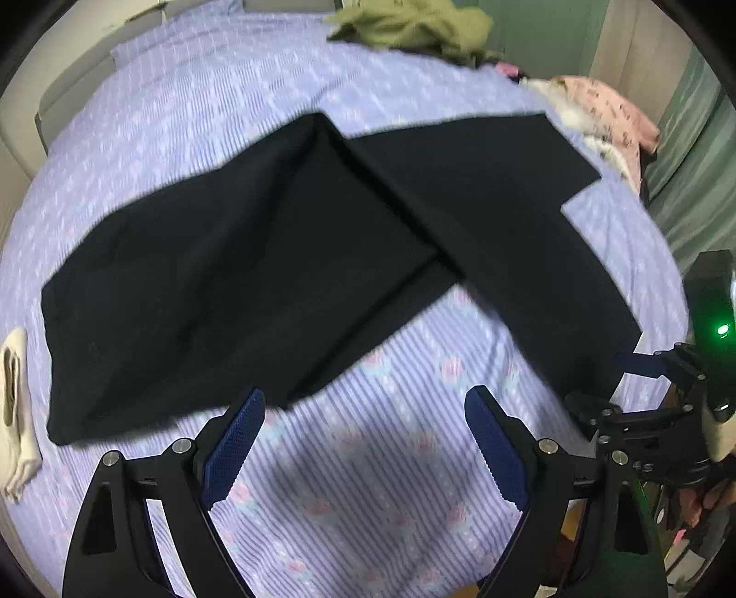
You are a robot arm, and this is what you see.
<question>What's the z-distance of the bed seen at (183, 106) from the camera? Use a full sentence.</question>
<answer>The estimated depth of the bed seen at (183, 106) from the camera is 361 millimeters.</answer>
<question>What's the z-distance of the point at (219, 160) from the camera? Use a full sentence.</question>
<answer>The estimated depth of the point at (219, 160) from the camera is 293 millimeters.</answer>
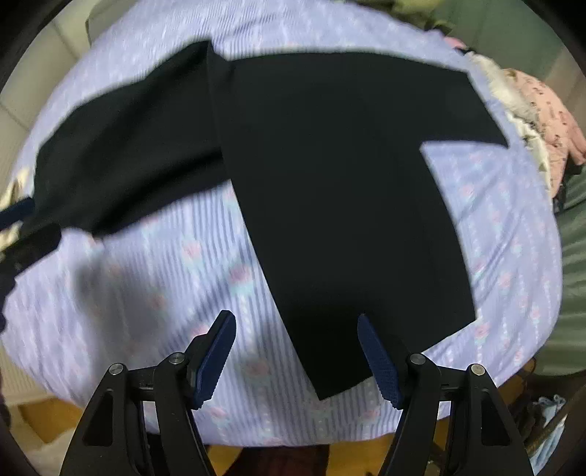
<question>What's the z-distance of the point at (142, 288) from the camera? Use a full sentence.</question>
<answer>The estimated depth of the point at (142, 288) from the camera is 187 millimeters.</answer>
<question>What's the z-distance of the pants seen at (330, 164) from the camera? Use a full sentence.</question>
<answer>The estimated depth of the pants seen at (330, 164) from the camera is 202 millimeters.</answer>
